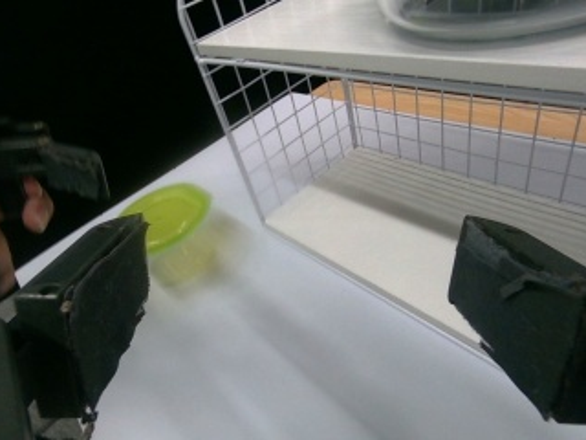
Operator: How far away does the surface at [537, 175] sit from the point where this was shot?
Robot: 38.7 cm
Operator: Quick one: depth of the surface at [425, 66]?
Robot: 17.6 cm
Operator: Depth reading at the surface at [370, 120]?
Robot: 54.1 cm
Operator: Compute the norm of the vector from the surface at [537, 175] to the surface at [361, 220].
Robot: 16.7 cm
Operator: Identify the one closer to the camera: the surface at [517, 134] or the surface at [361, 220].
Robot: the surface at [361, 220]
